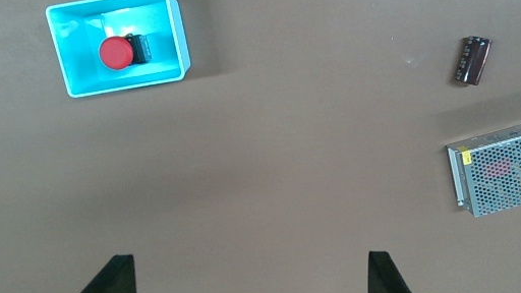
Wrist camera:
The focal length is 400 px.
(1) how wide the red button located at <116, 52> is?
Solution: 37 mm
